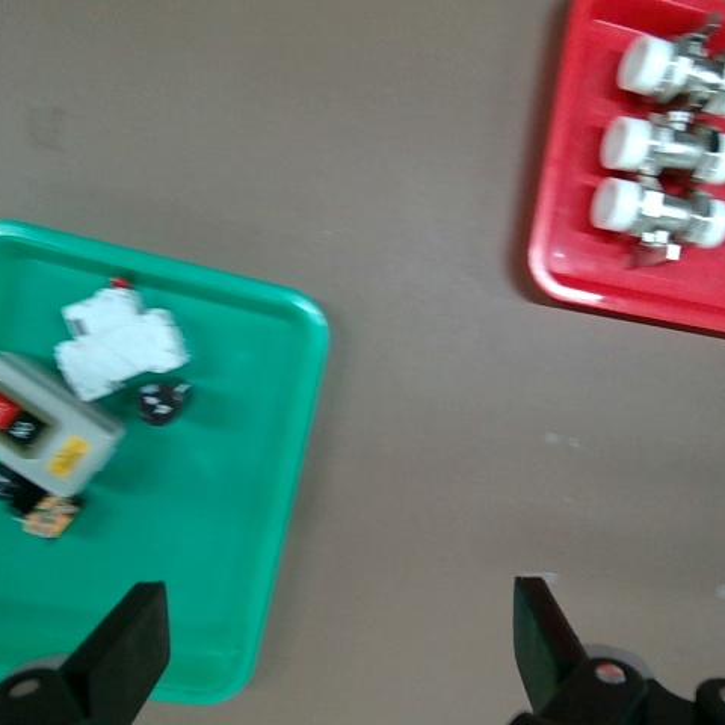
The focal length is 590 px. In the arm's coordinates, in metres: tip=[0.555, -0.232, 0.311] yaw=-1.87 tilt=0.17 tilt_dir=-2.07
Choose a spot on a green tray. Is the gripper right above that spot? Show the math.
Green tray: pixel (278, 453)
Going straight down, the gripper lands at: (305, 406)
Offset right in the picture ≈ -0.021 m
Offset up in the picture ≈ -0.039 m
Picture right, in the arm's axes = (cos(yaw), sin(yaw)) = (cos(-1.87), sin(-1.87)) = (-0.295, -0.956)
Picture up, in the arm's axes = (-sin(yaw), cos(yaw)) = (0.956, -0.295)
Move = offset right × picture right + offset up × picture up = -0.021 × (-0.295, -0.956) + (-0.039) × (0.956, -0.295) = (-0.031, 0.032) m
Goal = tip + move = (0.555, -0.232) + (-0.031, 0.032) = (0.524, -0.200) m
Length of the move = √((-0.031)² + 0.032²) = 0.045 m
Lined up (within 0.02 m)? 0.045 ≥ 0.02, so no
